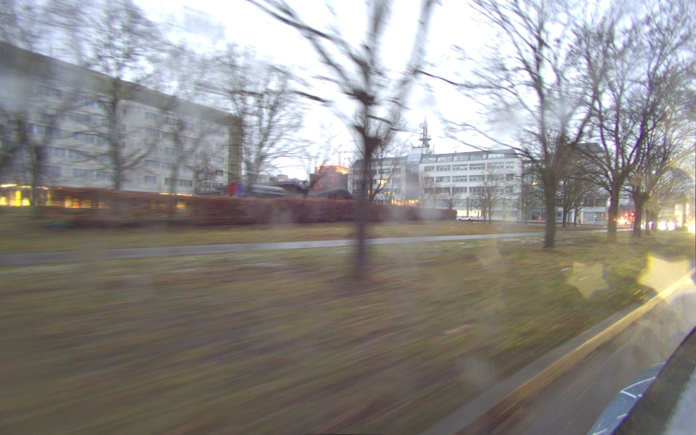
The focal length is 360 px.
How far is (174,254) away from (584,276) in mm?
10025

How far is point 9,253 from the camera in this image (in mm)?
9403

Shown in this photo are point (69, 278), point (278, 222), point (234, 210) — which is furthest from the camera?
point (278, 222)

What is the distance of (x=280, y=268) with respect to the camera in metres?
8.35

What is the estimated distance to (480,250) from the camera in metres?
13.4

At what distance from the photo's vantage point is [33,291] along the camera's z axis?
18.5ft

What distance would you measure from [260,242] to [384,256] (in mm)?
5285

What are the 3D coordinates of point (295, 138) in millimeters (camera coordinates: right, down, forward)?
(-3718, -5549, 27719)

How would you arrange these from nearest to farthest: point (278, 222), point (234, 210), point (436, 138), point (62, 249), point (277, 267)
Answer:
point (277, 267), point (62, 249), point (436, 138), point (234, 210), point (278, 222)

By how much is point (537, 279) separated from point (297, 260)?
18.5 ft

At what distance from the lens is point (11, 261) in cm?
799

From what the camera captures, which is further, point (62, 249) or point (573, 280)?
point (62, 249)

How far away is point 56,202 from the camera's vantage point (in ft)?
50.7

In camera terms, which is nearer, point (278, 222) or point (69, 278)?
point (69, 278)

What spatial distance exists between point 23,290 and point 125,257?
10.8ft

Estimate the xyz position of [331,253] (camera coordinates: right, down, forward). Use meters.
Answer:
(-0.36, 1.19, 11.19)

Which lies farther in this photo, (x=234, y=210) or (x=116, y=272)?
(x=234, y=210)

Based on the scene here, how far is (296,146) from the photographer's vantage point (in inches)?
1137

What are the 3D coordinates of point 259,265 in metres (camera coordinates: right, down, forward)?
(-2.00, 1.19, 8.51)

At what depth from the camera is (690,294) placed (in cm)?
706

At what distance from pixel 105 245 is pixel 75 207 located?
311 inches

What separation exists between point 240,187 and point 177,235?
54.8ft

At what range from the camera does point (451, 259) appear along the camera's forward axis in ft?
34.6
